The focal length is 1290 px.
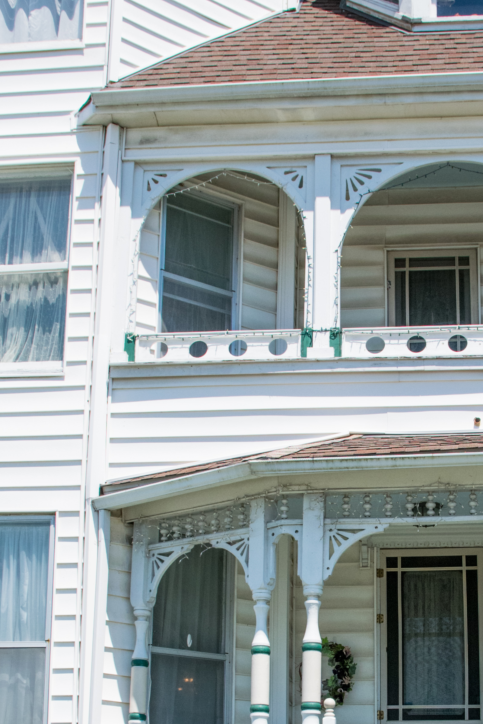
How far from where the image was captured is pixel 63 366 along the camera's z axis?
43.6 feet

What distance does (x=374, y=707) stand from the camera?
41.5ft

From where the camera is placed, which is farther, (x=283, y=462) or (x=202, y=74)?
(x=202, y=74)

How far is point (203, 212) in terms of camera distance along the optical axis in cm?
1462

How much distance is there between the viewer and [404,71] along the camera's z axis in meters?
13.8

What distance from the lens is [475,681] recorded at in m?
12.7

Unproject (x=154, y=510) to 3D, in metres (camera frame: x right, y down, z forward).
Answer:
(-0.84, 1.44, 12.58)

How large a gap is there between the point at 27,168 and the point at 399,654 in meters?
6.34

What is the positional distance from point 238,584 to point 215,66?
5.43 meters

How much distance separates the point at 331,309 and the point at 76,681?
440 centimetres

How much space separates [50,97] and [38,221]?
1.34 metres

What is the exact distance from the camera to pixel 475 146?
524 inches

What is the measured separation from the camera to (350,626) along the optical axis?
42.6 feet

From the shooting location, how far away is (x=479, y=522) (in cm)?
1148

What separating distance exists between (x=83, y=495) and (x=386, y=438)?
303 cm

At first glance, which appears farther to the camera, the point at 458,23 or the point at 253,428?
the point at 458,23

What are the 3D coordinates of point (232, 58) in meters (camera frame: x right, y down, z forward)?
(-0.06, -3.16, 14.46)

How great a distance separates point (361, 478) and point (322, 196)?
324cm

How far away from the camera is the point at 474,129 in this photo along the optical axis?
43.9ft

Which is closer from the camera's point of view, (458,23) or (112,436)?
(112,436)

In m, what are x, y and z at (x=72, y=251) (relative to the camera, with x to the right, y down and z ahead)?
(-1.68, -1.08, 13.68)
